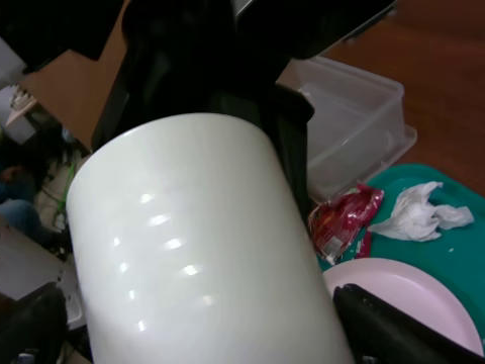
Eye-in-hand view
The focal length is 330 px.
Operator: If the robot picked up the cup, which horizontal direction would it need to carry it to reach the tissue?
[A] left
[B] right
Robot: [B]
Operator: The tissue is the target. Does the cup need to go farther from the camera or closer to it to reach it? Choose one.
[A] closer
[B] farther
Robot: [B]
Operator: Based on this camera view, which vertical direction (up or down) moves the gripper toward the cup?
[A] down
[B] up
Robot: [B]
